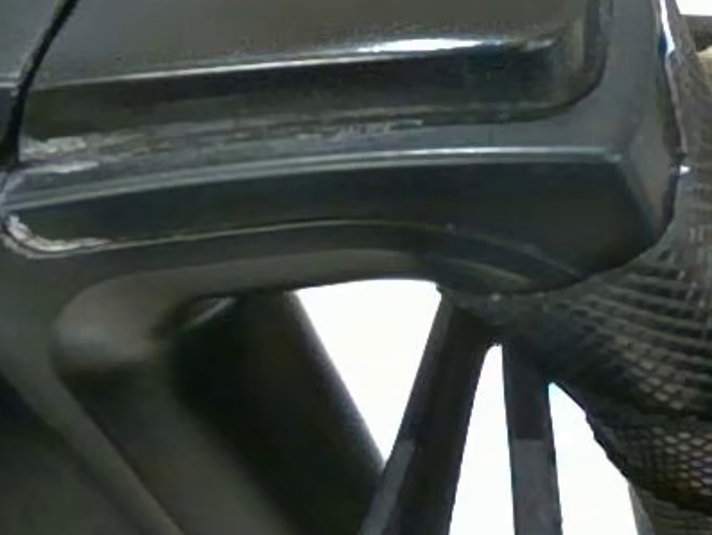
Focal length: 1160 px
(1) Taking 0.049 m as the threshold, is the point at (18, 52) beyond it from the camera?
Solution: yes
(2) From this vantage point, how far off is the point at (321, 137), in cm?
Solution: 9.1 cm
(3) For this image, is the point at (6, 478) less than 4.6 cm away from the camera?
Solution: no
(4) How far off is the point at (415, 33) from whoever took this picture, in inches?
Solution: 3.5 in
